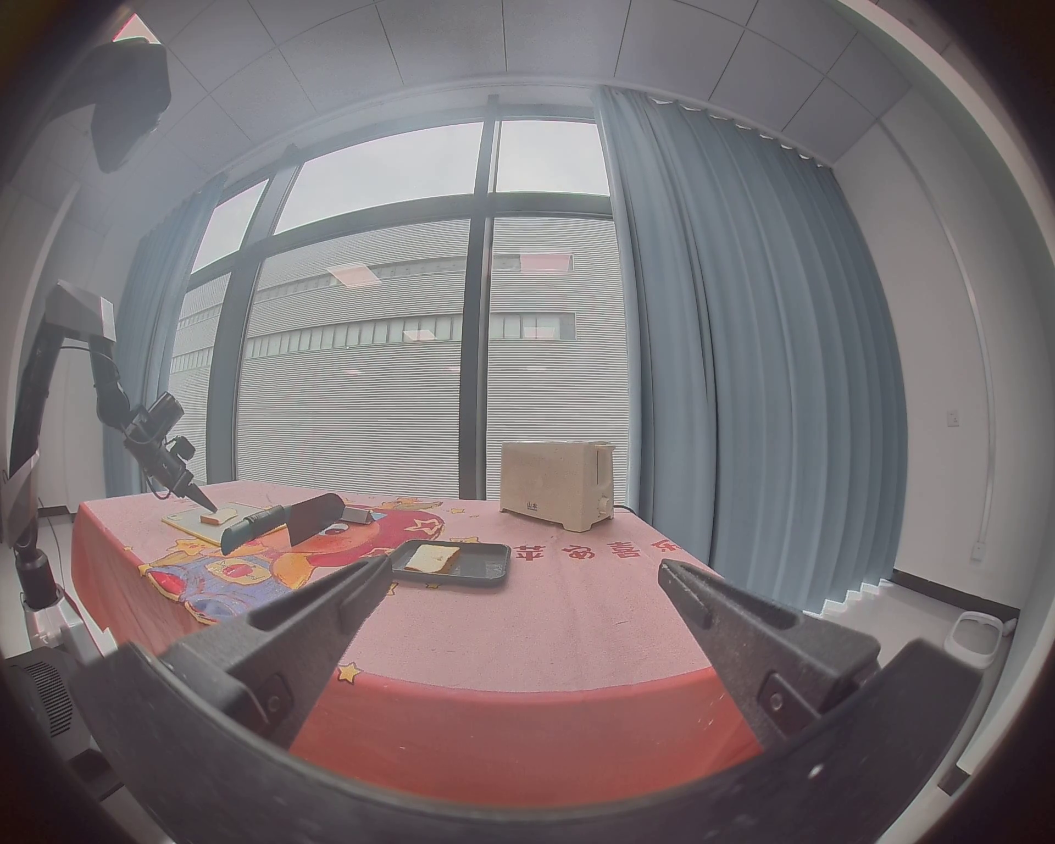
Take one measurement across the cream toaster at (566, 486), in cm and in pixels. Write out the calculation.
True size ~ 24.2 cm
Endpoints: (500, 486), (613, 486)
Apparent size = 613 - 500 = 113 px
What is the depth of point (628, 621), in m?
0.231
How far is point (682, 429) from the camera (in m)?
0.821
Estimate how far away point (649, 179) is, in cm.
87.9
